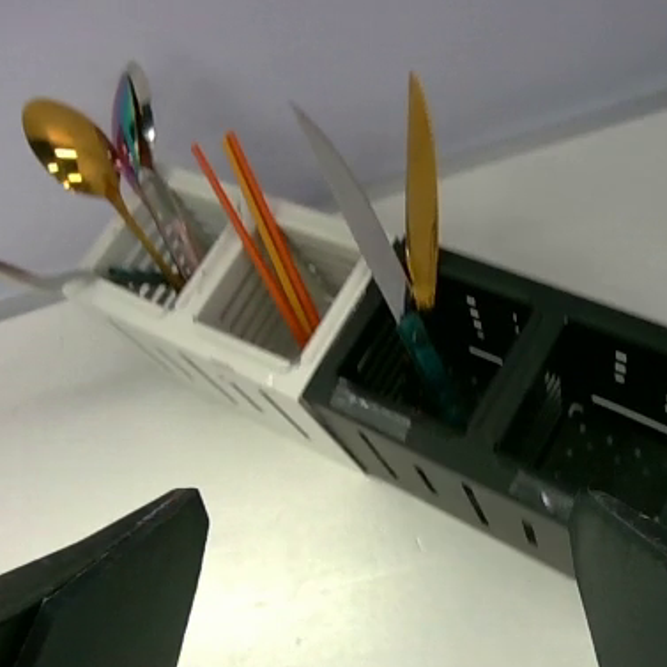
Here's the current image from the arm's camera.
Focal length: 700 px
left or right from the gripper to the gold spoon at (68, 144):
left
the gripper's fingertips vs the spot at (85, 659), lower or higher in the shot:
higher
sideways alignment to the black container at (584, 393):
right 11.6 cm
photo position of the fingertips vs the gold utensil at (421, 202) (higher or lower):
lower
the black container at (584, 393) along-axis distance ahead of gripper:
19.1 cm
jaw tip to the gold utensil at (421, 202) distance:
23.2 cm
